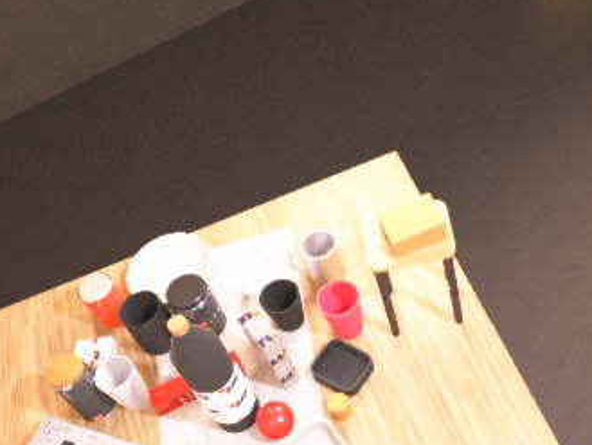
Less than 2 metres from the camera: is that where the cup at (116, 375) is? (yes/no)
Answer: yes
Estimate the camera's range to the bottle at (213, 375). (Unit: meters)
Answer: 1.32 metres
Taking 0.9 metres as the threshold, is the jar at (195, 301) beyond it from the camera? (yes/no)
Answer: yes
Calculate the distance from the bottle at (213, 375) to the box at (412, 226). (Unit: meters)
Answer: 0.41 metres
Give me the depth of the box at (412, 226). (Unit: meters)
Answer: 1.34 metres
Is the distance from the camera to the surface at (144, 390) smaller than the distance from the camera to the surface at (112, 271)? (yes/no)
Answer: yes
Checking: how far is the surface at (249, 334) from my camera right now, in meters?
Answer: 1.42 metres
From where this photo was taken, how far away is the surface at (175, 244), in meters?
Answer: 1.78 metres
